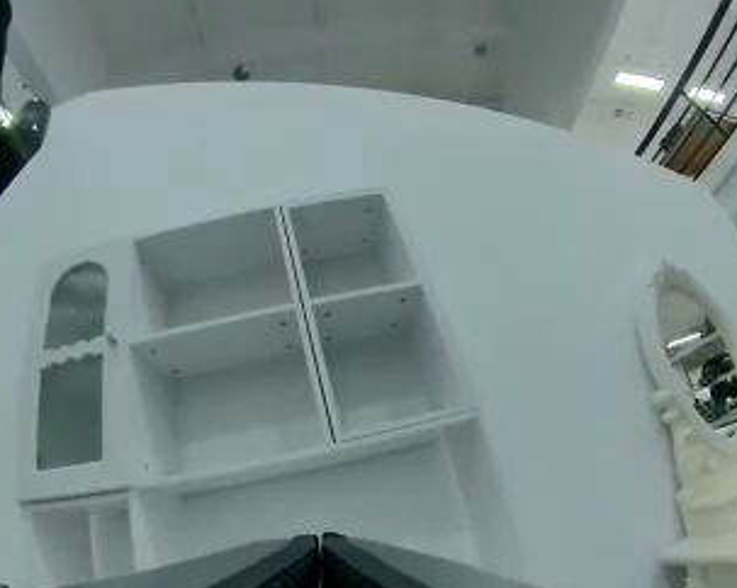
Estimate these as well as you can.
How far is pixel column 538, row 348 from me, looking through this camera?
104.0 centimeters.
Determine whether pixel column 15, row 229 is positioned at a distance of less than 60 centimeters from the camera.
Nope.
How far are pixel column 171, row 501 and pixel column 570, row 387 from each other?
110.3 centimeters.
